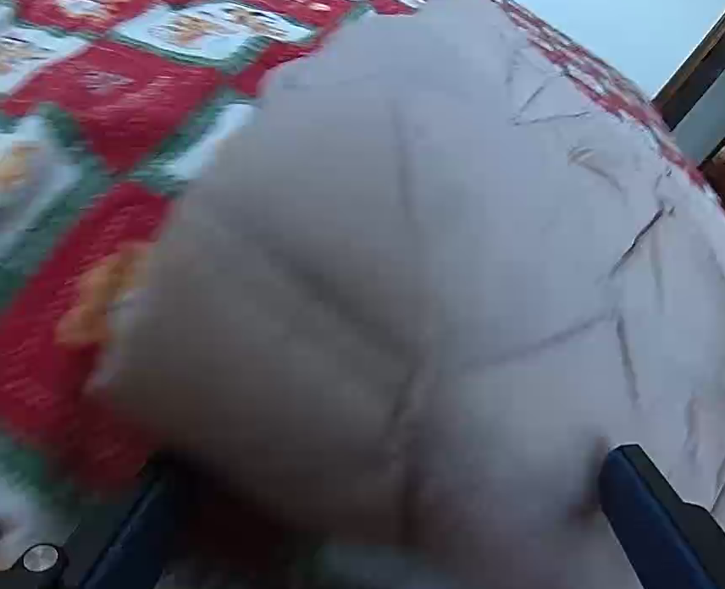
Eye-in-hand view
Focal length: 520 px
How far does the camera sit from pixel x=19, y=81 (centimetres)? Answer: 17.4
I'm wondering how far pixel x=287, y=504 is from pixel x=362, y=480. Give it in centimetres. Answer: 1.7
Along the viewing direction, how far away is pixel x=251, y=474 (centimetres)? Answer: 10.1
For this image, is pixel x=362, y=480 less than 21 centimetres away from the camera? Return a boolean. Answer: true
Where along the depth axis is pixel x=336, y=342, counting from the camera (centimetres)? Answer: 10.3
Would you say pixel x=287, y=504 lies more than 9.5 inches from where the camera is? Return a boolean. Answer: false
